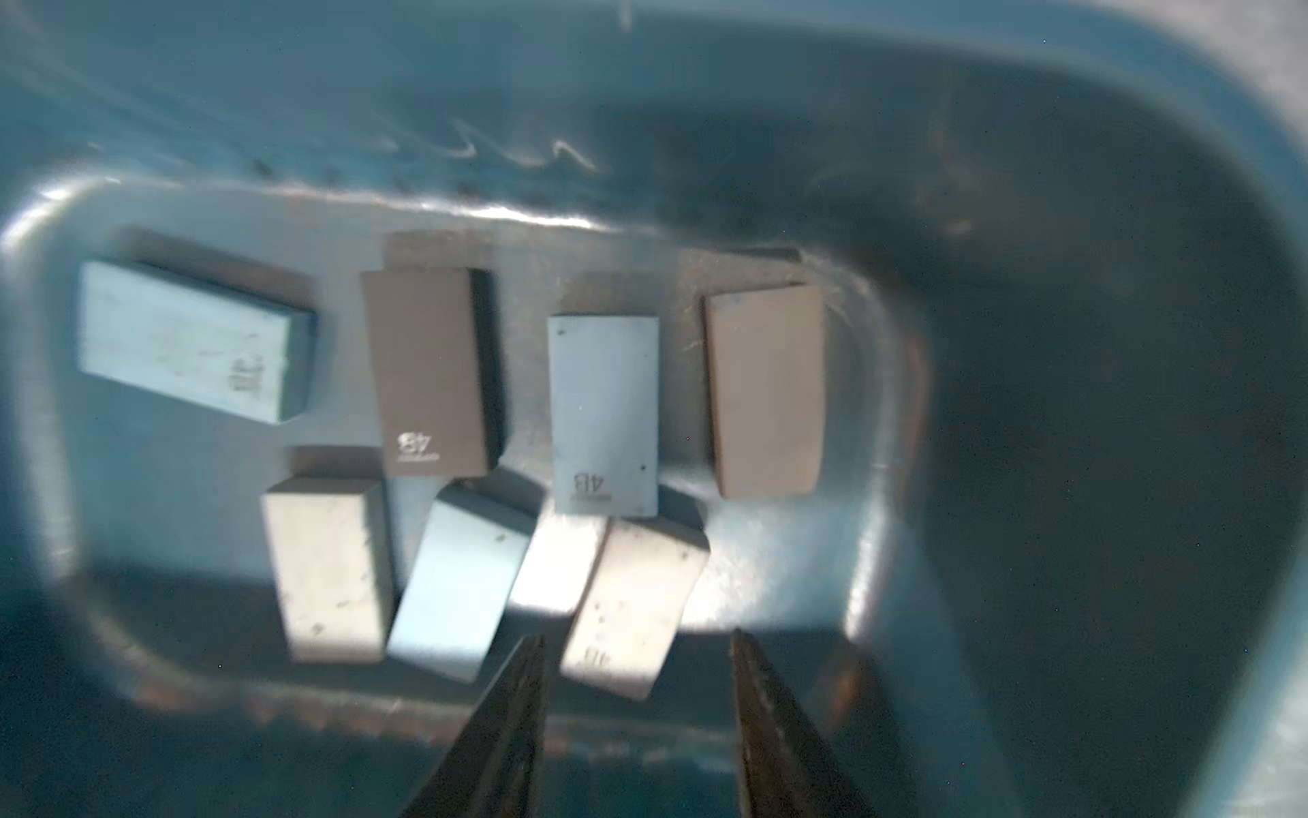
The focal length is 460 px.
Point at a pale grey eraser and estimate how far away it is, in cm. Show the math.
Position in the image: (631, 609)
Endpoints: (604, 689), (666, 521)
Span in the image = sqrt((666 - 604)^2 + (689 - 521)^2) = 179 px
Actual span ≈ 4.6 cm
Depth = focal length * actual span / span in the image = 460 * 4.6 / 179 = 11.8 cm
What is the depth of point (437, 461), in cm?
10.7
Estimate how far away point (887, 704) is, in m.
0.116
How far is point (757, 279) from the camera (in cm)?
10.3
